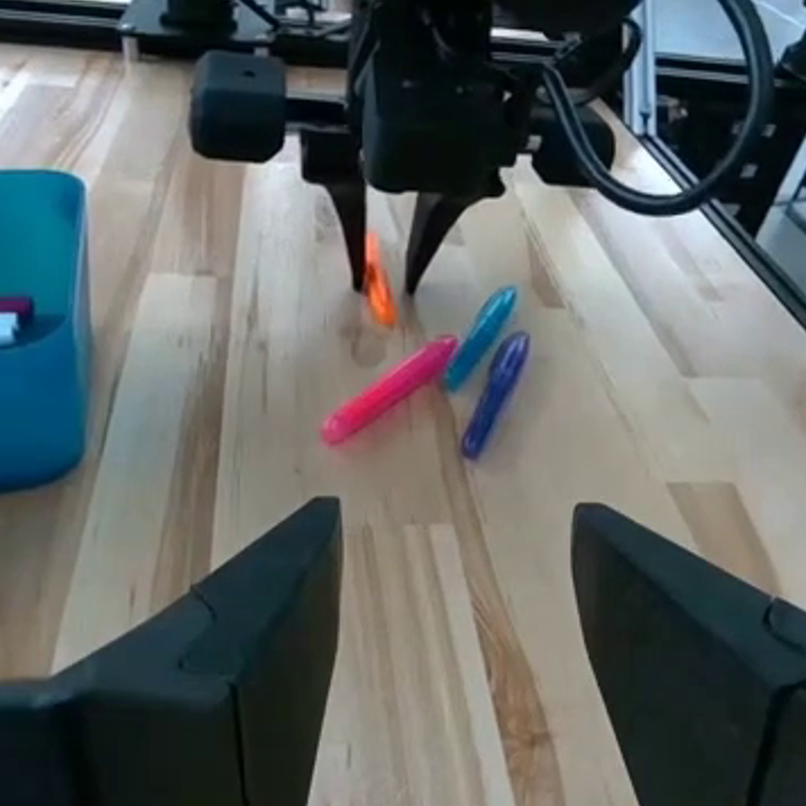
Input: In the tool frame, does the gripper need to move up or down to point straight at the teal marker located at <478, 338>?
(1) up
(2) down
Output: 2
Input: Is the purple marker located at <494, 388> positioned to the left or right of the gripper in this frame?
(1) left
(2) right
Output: 2
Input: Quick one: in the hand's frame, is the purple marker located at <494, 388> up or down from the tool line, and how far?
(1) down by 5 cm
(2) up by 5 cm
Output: 1
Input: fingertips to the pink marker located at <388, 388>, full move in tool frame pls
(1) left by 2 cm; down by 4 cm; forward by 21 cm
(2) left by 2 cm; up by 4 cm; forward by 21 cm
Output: 1
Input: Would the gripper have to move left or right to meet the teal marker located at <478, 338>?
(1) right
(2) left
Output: 1
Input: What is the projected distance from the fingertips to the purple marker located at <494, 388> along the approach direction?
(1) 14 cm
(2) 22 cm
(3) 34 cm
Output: 2
